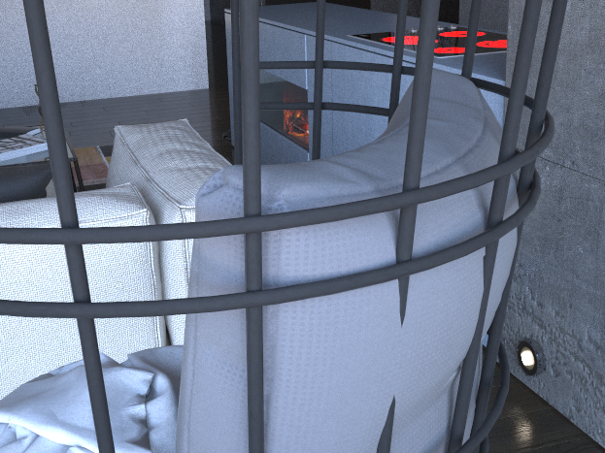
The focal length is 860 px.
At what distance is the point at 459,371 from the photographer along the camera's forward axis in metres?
0.80

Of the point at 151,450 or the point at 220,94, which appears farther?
the point at 220,94

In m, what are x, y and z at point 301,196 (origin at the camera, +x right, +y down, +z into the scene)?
(0.00, -0.02, 0.60)

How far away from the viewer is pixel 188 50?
23.4 ft

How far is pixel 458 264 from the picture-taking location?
70 cm

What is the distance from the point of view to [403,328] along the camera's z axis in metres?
0.67

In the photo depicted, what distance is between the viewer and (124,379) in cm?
99

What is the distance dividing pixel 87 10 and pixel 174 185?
5.03m

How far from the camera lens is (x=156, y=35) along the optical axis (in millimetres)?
7004

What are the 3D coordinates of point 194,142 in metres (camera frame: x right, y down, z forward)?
(-0.34, -0.26, 2.66)

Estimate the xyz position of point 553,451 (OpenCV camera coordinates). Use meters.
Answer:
(0.62, 0.56, 2.20)

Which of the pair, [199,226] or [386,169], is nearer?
[199,226]

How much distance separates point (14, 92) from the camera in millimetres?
6747

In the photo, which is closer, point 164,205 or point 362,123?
point 164,205

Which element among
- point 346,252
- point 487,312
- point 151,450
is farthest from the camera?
point 151,450

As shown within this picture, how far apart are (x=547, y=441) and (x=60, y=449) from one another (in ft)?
5.37

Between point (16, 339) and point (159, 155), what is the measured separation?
2.48 ft

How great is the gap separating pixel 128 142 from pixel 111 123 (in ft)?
11.3

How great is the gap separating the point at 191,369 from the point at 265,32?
12.5 ft

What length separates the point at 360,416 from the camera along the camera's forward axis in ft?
2.23

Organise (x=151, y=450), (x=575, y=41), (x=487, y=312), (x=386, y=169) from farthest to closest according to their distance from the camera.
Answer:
(x=575, y=41)
(x=151, y=450)
(x=487, y=312)
(x=386, y=169)

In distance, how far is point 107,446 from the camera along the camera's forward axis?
0.64 metres

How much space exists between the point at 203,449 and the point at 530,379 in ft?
6.32
